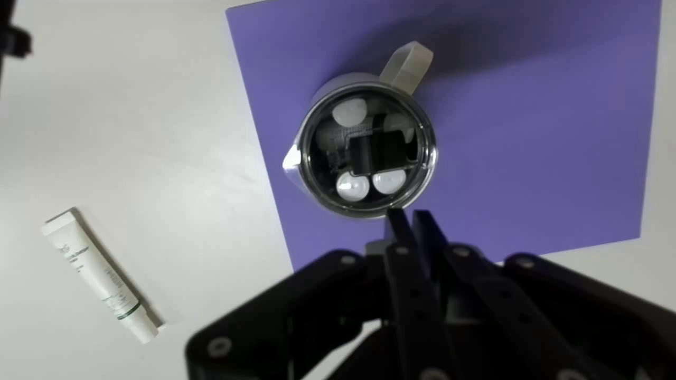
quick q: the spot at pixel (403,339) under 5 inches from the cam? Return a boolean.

True

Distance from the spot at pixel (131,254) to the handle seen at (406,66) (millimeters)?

Roughly 300 millimeters

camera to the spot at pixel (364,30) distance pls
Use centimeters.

Roughly 29.5 centimeters

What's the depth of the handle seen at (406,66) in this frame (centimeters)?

Roughly 22.1 centimeters

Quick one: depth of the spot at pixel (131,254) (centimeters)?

Roughly 36.1 centimeters

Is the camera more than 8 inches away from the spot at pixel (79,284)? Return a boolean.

True

